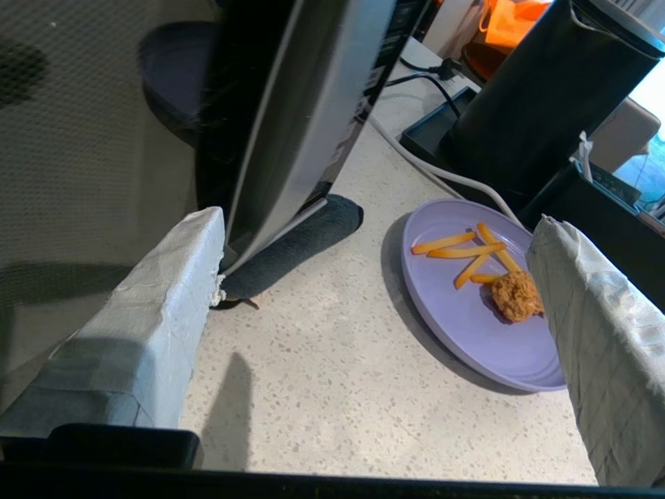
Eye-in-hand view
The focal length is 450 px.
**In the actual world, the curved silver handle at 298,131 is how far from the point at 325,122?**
1.6cm

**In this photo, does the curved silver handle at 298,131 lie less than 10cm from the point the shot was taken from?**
No

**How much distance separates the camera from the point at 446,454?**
27.2cm

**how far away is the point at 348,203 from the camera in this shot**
37.4cm

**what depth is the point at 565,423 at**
32.7cm

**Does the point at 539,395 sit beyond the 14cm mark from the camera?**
Yes

